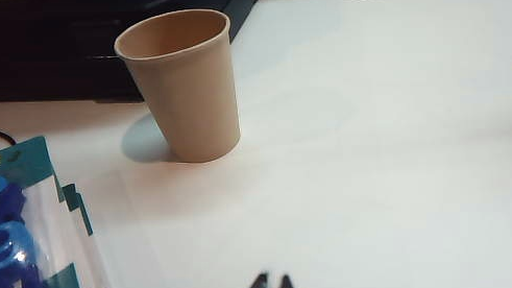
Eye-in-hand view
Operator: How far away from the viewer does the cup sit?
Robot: Seen from the camera, the cup lies at a depth of 304 mm.
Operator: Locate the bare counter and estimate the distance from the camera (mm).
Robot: (393,167), 320 mm
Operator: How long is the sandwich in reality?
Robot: I can't tell, because I don't see any sandwich.
